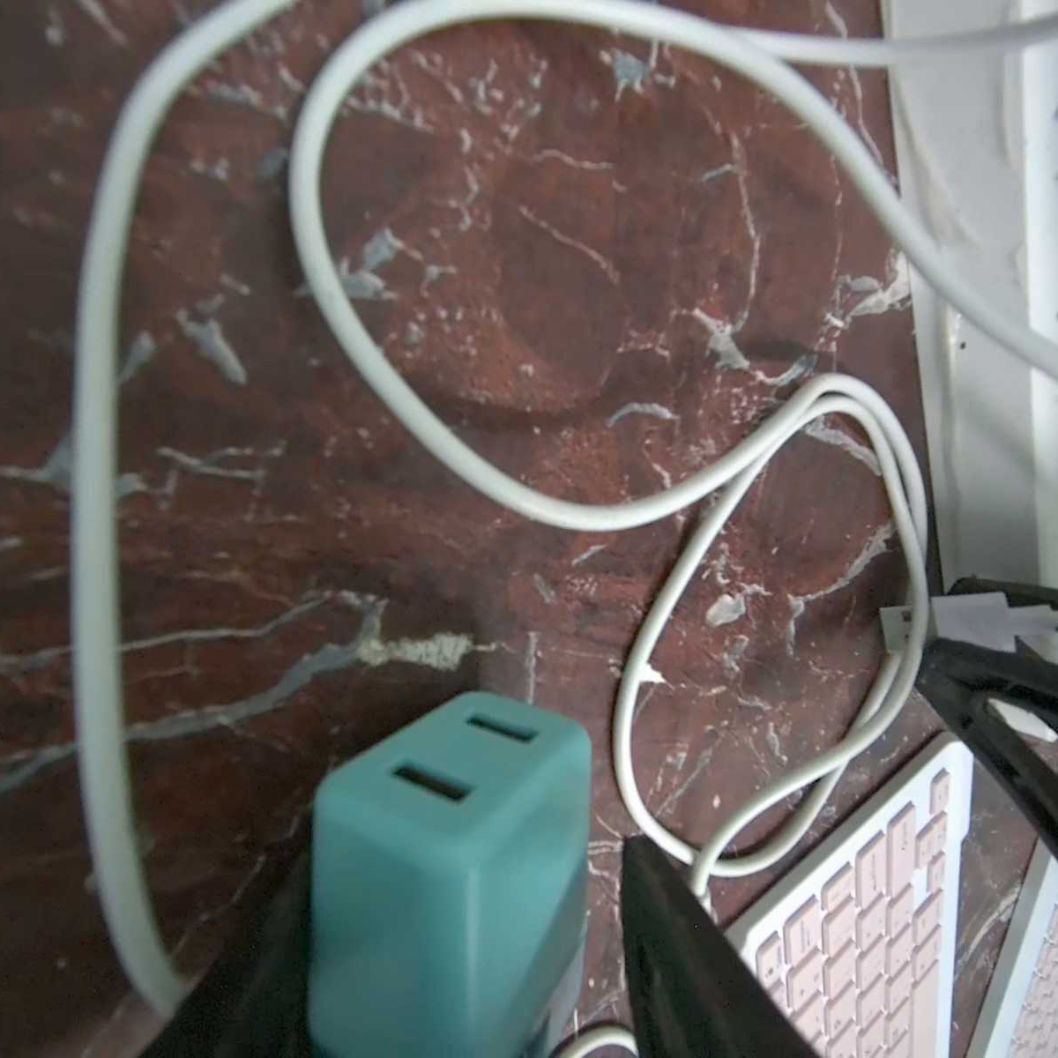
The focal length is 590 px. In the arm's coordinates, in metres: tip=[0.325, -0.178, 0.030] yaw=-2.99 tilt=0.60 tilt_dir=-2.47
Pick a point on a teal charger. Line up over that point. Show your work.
Teal charger: at (449, 835)
Going straight down, the gripper lands at: (473, 862)
Gap right in the image ≈ -0.013 m
Gap up in the image ≈ 0.019 m
Image right, in the arm's axes = (cos(yaw), sin(yaw)) = (cos(-2.99), sin(-2.99)) = (-0.989, -0.151)
Image up, in the arm's axes = (-sin(yaw), cos(yaw)) = (0.151, -0.989)
Move = gap right × image right + gap up × image up = -0.013 × (-0.989, -0.151) + 0.019 × (0.151, -0.989) = (0.016, -0.017) m
New position = tip + move = (0.325, -0.178) + (0.016, -0.017) = (0.341, -0.195) m
Length of the move = √(0.016² + (-0.017)²) = 0.023 m
Lined up before moving (within 0.02 m)? 0.023 ≥ 0.02, so no
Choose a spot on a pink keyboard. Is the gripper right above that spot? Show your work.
Pink keyboard: at (848, 938)
Going straight down, the gripper lands at: (473, 862)
Gap right in the image ≈ 0.140 m
Gap up in the image ≈ -0.086 m
Image right, in the arm's axes = (cos(yaw), sin(yaw)) = (cos(-2.99), sin(-2.99)) = (-0.989, -0.151)
Image up, in the arm's axes = (-sin(yaw), cos(yaw)) = (0.151, -0.989)
Move = gap right × image right + gap up × image up = 0.140 × (-0.989, -0.151) + (-0.086) × (0.151, -0.989) = (-0.151, 0.064) m
New position = tip + move = (0.325, -0.178) + (-0.151, 0.064) = (0.174, -0.114) m
Length of the move = √((-0.151)² + 0.064²) = 0.164 m
Lined up (within 0.02 m)? 0.164 ≥ 0.02, so no
